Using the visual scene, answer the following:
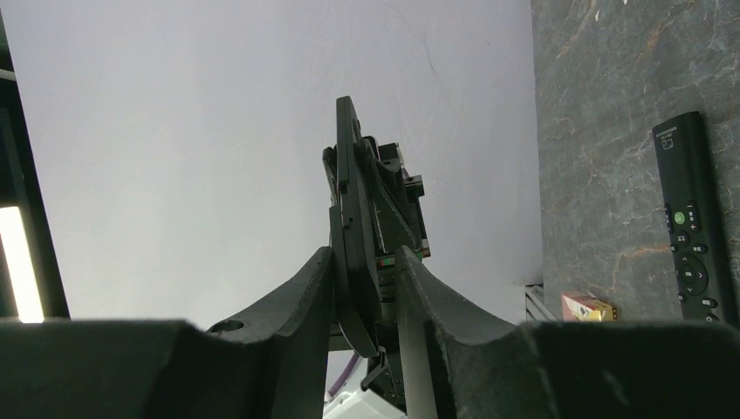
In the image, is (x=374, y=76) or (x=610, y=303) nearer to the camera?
(x=610, y=303)

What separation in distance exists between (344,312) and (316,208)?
0.56 metres

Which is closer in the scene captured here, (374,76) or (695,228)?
(695,228)

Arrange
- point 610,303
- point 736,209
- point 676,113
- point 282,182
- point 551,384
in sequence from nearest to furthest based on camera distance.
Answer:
point 551,384 < point 736,209 < point 676,113 < point 610,303 < point 282,182

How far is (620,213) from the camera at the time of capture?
367 millimetres

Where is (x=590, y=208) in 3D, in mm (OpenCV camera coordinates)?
(253, -3, 427)

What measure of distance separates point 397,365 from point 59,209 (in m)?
0.77

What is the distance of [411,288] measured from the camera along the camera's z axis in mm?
100

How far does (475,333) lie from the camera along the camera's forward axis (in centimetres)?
6.8

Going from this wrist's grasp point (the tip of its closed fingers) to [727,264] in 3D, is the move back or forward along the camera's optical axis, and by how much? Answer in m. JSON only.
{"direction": "forward", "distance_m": 0.096}

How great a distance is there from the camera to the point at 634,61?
32.5 centimetres

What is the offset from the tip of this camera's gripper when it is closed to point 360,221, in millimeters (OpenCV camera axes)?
(-1, -12, 10)

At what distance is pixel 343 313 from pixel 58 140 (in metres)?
0.84

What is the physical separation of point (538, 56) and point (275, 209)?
0.50m

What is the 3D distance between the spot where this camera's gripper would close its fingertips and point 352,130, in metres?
0.09

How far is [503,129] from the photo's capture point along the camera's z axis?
0.65 metres

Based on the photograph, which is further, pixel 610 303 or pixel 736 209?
pixel 610 303

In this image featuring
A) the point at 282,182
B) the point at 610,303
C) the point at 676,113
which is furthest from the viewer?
the point at 282,182

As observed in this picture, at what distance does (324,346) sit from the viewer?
0.12 m

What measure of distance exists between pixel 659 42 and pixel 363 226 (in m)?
0.30

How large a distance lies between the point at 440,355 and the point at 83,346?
0.05m

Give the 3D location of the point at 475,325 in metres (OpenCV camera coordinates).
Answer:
(0.021, 0.022, 0.073)

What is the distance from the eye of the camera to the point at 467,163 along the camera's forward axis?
0.67 m

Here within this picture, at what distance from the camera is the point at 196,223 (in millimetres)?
722

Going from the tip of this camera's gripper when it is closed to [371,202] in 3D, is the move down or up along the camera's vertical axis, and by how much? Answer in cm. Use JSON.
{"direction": "up", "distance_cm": 2.2}

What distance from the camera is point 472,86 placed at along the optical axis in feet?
2.12

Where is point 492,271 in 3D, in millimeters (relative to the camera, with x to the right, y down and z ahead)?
(228, 110, 690)
